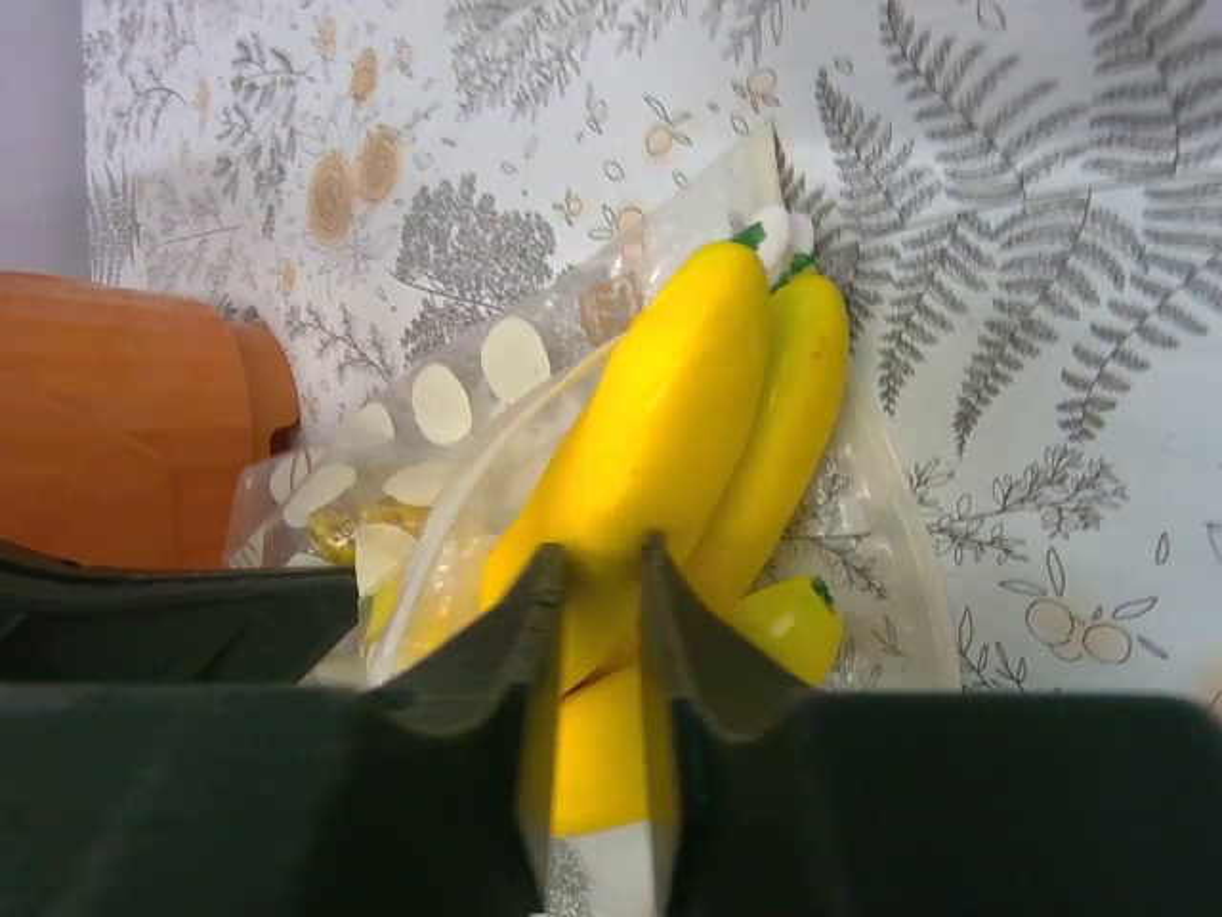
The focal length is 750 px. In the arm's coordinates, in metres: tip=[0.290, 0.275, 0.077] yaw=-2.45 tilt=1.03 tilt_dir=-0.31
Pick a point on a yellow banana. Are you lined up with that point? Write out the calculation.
Yellow banana: at (646, 459)
Spot straight below the gripper: (604, 563)
Offset right in the image ~ 0.007 m
Offset up in the image ~ 0.021 m
Image right, in the arm's axes = (cos(yaw), sin(yaw)) = (cos(-2.45), sin(-2.45)) = (-0.770, -0.638)
Image up, in the arm's axes = (-sin(yaw), cos(yaw)) = (0.638, -0.770)
Move = offset right * image right + offset up * image up = 0.007 * (-0.770, -0.638) + 0.021 * (0.638, -0.770) = (0.008, -0.021) m
Target = tip + move = (0.290, 0.275) + (0.008, -0.021) = (0.298, 0.254) m
Distance to move = sqrt(0.008**2 + (-0.021)**2) = 0.022 m
Lined up (within 0.02 m)? 0.022 >= 0.02, so no
